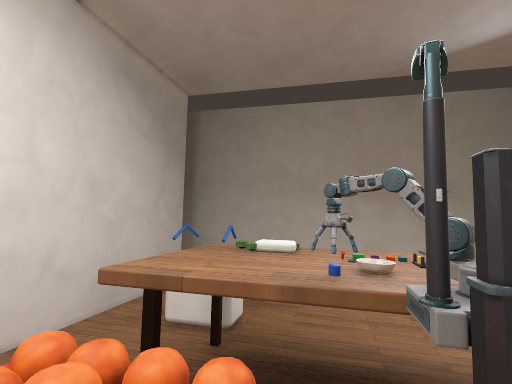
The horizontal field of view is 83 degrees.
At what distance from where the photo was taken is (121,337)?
2465mm

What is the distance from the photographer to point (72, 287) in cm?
273.1

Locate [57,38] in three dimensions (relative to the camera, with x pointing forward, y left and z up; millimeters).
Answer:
(2579, 1776, 1373)

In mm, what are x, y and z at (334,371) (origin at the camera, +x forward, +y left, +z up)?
(1999, -544, -1245)

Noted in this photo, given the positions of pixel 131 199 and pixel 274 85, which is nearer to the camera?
pixel 131 199

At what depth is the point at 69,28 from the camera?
2696mm

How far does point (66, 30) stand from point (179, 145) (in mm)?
2179

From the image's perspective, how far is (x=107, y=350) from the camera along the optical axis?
2.741ft

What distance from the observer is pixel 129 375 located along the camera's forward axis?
2.487 ft

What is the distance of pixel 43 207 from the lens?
2.46 metres

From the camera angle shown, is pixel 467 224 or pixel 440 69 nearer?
pixel 440 69

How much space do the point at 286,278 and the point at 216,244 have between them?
144.3 cm

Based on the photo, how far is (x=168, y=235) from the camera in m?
4.34

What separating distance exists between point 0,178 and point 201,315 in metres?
1.95

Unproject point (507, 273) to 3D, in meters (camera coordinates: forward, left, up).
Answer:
(0.579, -0.505, -0.164)

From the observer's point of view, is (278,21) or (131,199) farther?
(131,199)

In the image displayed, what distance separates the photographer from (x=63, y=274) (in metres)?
2.64

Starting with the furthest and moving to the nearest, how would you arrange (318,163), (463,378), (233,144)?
1. (233,144)
2. (318,163)
3. (463,378)

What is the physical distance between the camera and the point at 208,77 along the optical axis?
424.6 centimetres

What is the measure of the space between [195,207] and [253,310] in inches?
107.97

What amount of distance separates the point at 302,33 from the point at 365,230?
10.199 feet

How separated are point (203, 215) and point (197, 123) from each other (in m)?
1.81

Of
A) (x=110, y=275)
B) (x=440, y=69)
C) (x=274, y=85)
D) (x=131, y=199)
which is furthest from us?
(x=274, y=85)
